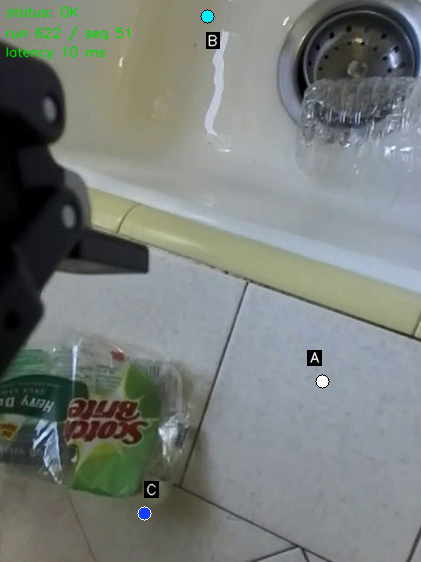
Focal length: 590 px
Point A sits 10.5 inches from the camera.
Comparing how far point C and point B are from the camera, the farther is point B.
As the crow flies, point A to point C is 4.5 inches.
